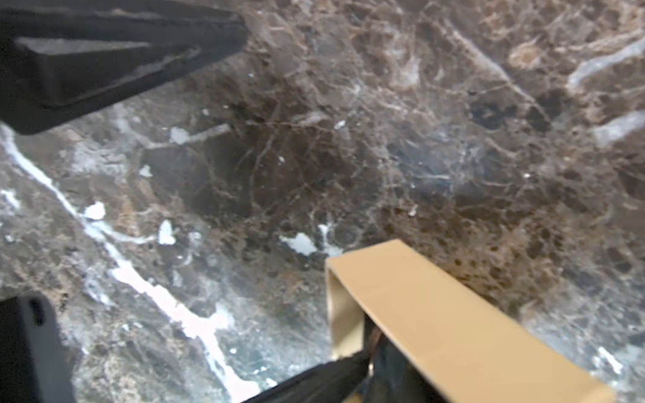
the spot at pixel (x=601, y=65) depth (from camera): 98 millimetres
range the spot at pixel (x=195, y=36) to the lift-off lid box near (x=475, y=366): 110 millimetres
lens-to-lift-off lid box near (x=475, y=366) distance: 74 millimetres
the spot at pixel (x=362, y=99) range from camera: 132 millimetres
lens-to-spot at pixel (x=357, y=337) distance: 129 millimetres
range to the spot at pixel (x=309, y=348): 163 millimetres
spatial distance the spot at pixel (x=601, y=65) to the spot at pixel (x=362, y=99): 72 millimetres
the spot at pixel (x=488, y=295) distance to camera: 127 millimetres
